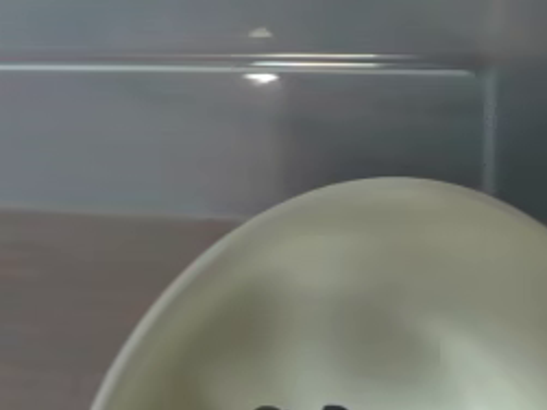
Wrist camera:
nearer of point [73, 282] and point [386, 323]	Point [386, 323]
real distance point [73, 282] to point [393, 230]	113 millimetres
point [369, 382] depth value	164 millimetres
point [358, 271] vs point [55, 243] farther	Point [55, 243]
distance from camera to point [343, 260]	159 millimetres
